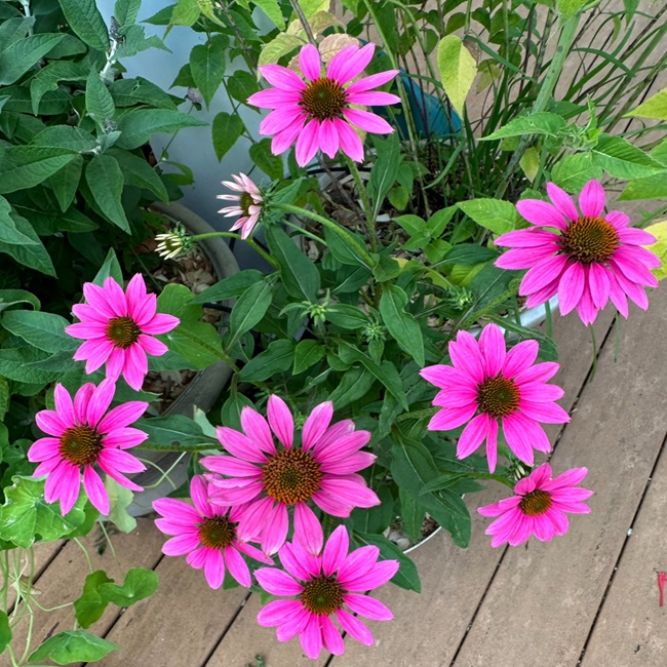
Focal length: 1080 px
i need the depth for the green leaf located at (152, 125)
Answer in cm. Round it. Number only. 75
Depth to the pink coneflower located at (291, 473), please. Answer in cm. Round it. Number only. 65
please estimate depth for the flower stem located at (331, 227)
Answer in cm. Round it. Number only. 67
